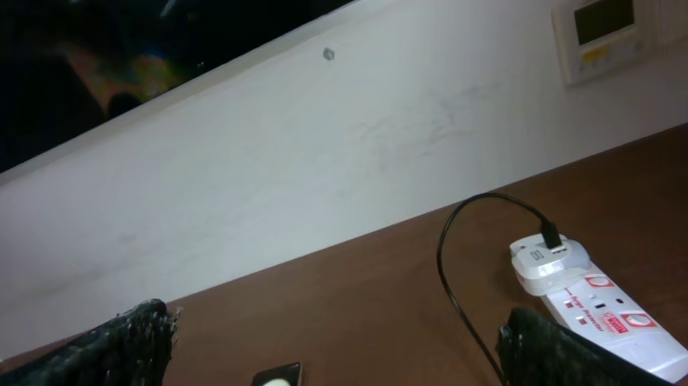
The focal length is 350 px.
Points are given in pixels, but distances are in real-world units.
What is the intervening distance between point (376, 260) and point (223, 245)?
13.02 inches

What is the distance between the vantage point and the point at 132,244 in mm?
733

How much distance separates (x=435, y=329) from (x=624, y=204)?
1.061 feet

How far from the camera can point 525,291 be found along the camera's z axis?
0.42 meters

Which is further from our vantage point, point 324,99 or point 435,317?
point 324,99

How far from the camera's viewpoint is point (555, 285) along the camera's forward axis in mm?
364

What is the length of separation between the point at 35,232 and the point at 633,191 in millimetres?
1099

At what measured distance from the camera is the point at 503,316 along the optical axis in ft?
1.31

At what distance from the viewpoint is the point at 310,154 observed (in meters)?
0.65

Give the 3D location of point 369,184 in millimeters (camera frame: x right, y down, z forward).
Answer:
(49, -16, 671)

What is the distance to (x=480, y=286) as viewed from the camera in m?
0.46

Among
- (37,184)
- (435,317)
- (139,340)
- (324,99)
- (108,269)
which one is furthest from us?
(108,269)

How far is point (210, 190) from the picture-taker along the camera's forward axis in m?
0.68

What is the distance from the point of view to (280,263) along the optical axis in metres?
0.74

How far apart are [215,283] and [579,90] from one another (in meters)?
0.79

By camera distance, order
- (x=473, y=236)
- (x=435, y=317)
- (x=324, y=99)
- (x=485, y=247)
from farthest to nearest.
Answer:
(x=324, y=99)
(x=473, y=236)
(x=485, y=247)
(x=435, y=317)

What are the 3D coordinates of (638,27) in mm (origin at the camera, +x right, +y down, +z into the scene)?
(455, -256, 540)

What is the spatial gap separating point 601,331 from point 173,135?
681 millimetres

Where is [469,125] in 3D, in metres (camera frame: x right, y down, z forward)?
(0.222, -0.120, 0.621)

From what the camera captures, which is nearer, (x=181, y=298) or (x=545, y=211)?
(x=545, y=211)

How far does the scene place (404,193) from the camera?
2.218ft

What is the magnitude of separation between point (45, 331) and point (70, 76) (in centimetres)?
62.5
